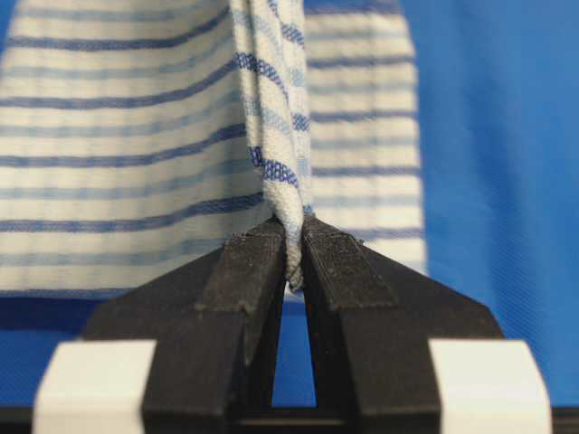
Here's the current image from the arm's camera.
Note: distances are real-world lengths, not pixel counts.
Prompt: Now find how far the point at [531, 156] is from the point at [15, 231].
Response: 201 mm.

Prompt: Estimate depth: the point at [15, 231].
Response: 210 mm.

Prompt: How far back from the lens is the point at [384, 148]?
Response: 224 mm.

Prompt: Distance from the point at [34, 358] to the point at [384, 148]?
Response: 152 mm.

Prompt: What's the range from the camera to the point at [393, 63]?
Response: 236 mm.

